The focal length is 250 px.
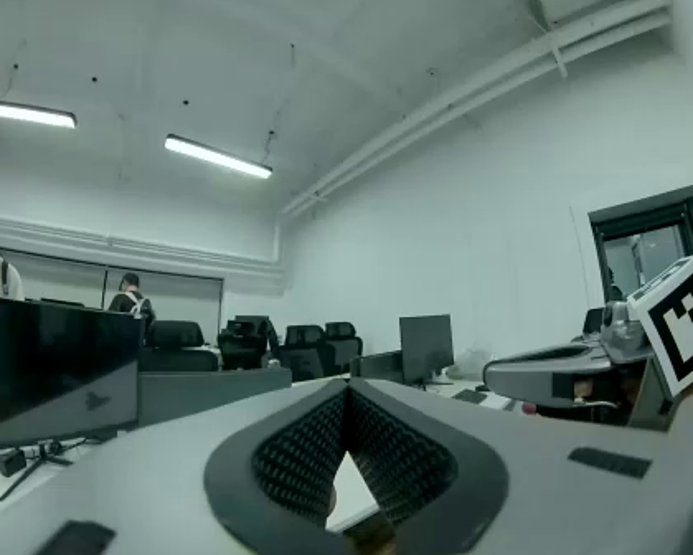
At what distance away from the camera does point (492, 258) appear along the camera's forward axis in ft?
5.96

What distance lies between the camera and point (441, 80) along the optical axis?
1991 mm

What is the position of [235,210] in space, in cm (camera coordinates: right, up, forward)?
(-179.1, 105.5, 368.4)

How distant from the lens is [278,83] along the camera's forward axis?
6.852 ft

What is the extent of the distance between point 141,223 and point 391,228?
3.36m

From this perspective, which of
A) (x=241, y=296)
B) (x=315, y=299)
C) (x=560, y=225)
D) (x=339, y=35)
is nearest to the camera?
(x=560, y=225)

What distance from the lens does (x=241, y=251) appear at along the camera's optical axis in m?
3.70

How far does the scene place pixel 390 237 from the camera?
2629 millimetres

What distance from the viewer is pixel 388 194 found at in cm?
269.5

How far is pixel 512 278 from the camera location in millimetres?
1690

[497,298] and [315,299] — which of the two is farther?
[315,299]

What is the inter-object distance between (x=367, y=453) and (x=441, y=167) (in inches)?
101.29

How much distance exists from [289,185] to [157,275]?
2546mm

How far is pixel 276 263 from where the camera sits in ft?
12.76

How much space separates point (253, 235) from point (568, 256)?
12.974 ft

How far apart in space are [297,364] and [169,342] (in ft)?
3.13

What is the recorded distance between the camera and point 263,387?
3.200 ft

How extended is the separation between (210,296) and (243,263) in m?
0.84

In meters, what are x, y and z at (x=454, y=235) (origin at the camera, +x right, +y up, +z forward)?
(0.958, 0.363, 2.074)

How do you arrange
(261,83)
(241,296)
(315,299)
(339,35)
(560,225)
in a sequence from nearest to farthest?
(560,225) → (339,35) → (261,83) → (315,299) → (241,296)

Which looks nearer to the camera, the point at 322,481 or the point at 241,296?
the point at 322,481

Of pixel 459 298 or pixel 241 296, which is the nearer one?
pixel 459 298

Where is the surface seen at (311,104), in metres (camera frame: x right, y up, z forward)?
(-0.397, 1.923, 2.380)
